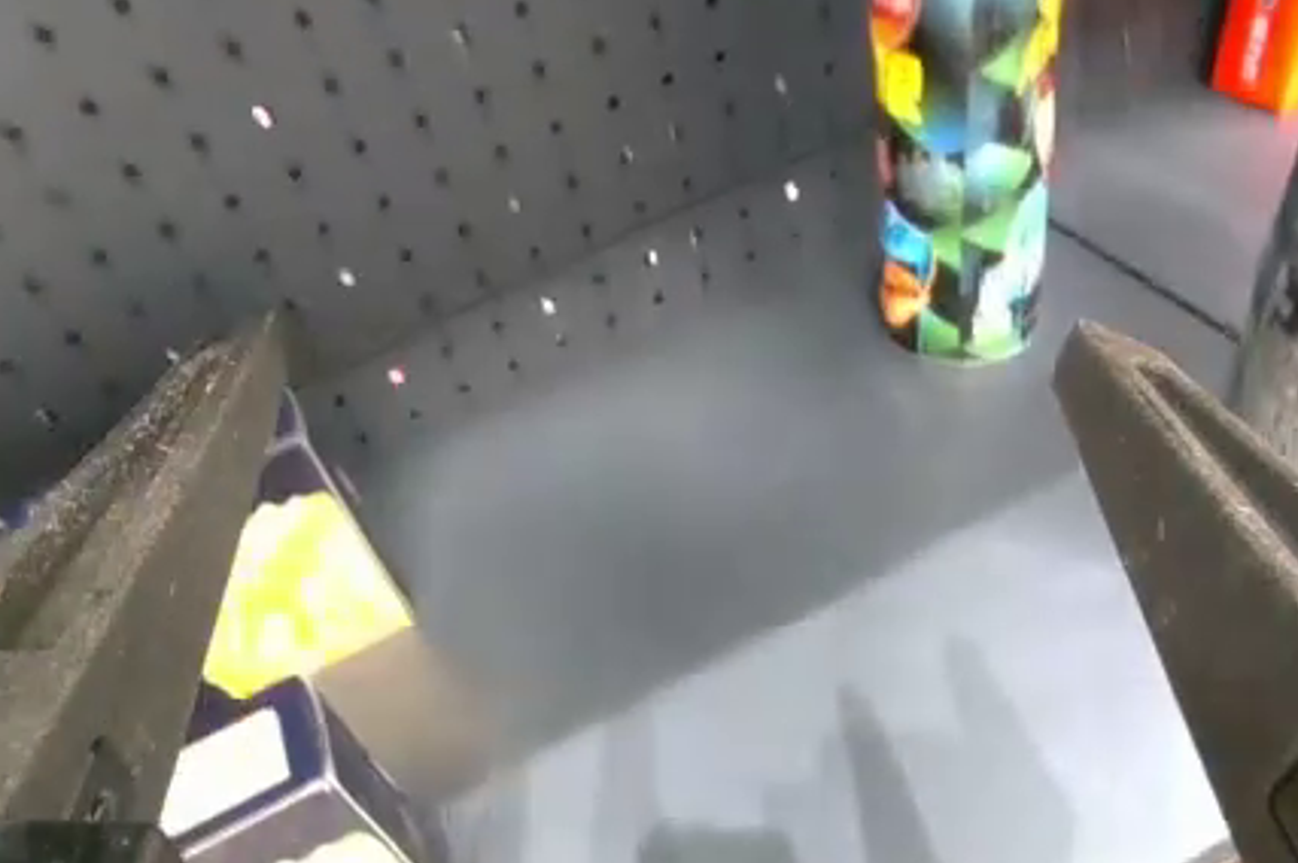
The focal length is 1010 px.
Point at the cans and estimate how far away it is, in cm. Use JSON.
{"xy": [968, 107], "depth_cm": 33.0}
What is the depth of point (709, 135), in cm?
41.9
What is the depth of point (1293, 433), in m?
0.266
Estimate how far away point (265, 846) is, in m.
0.221
